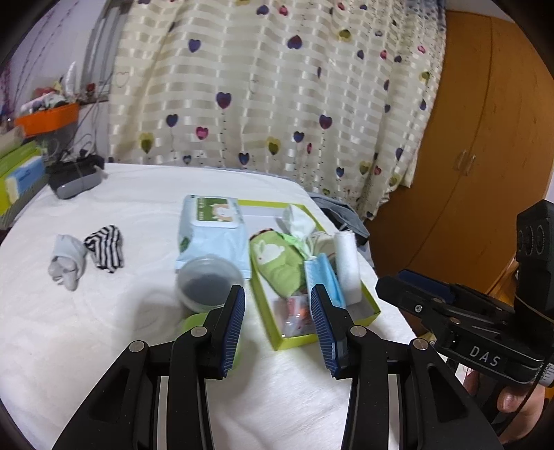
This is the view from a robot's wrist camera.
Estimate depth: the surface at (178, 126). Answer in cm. 59.1cm
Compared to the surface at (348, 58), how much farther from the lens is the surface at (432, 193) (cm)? 17.3cm
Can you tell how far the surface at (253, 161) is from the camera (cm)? 77.1cm
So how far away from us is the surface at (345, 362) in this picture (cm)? 6.5cm
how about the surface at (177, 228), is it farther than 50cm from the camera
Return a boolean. False
